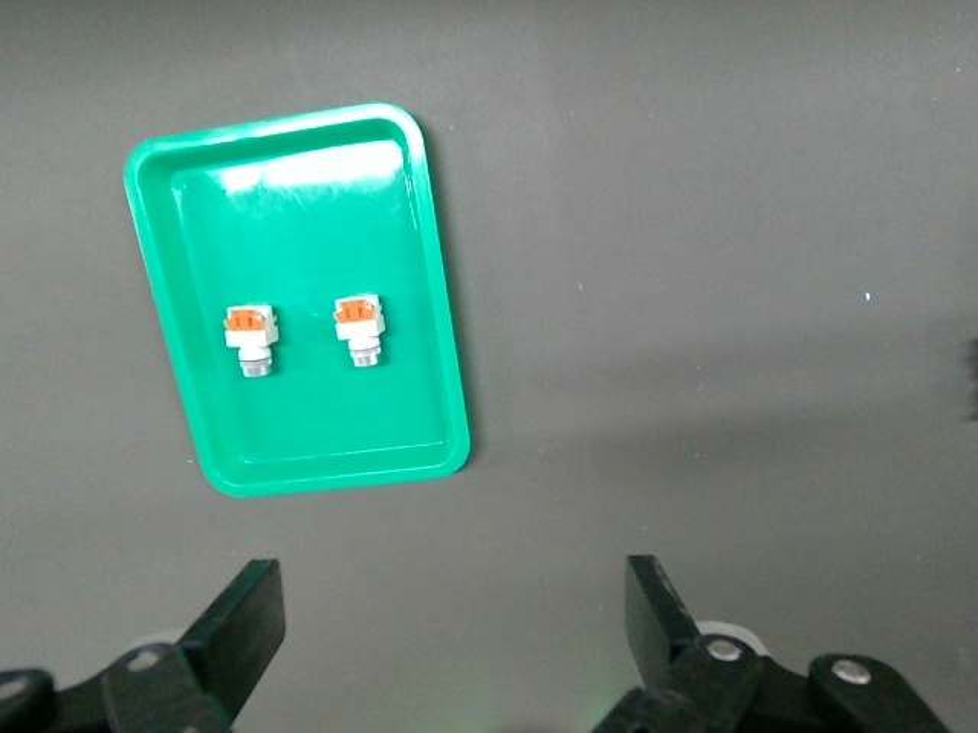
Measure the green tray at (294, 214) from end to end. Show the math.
Real size ≈ 33.4 cm
Edges: (268, 121), (325, 489)
Size in the image = √((325 - 268)² + (489 - 121)²) = 372 px
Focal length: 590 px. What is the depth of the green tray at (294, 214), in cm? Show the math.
Depth = focal length · real size / size in the image = 590 · 33.4 / 372 = 53.0 cm
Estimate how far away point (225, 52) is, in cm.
50.1
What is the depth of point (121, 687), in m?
0.098
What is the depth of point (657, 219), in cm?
51.3
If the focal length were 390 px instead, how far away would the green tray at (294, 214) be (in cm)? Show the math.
Depth = focal length · real size / size in the image = 390 · 33.4 / 372 = 35.0 cm
